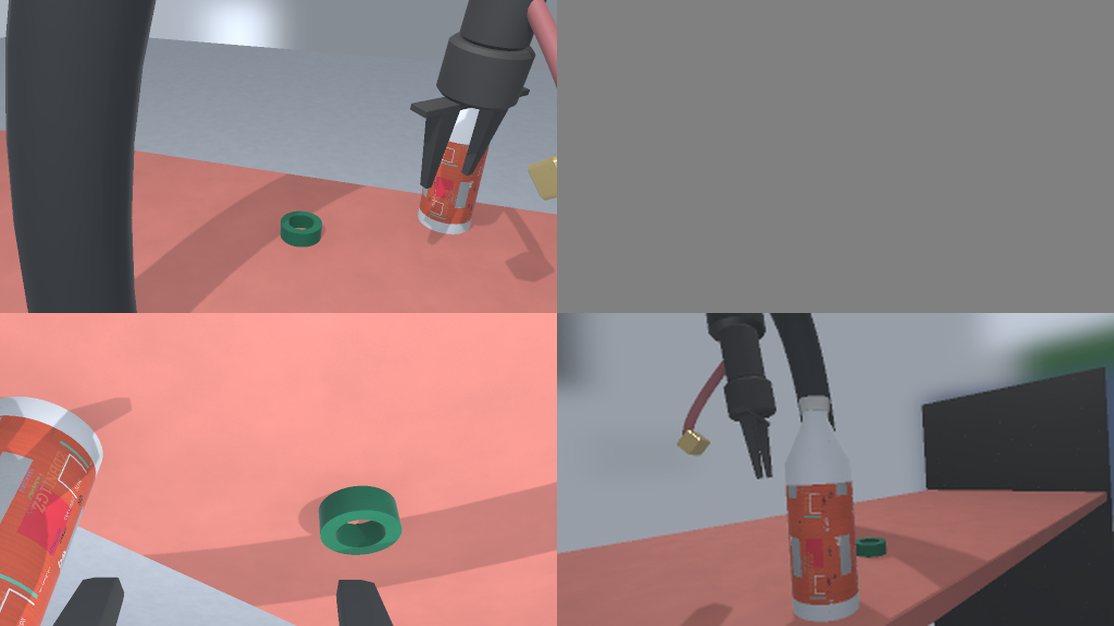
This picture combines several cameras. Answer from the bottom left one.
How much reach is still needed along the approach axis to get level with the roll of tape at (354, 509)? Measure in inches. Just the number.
5.0
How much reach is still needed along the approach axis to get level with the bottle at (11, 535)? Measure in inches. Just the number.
2.3
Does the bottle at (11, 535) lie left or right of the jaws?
left
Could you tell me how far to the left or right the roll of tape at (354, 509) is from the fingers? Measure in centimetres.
right by 6.0
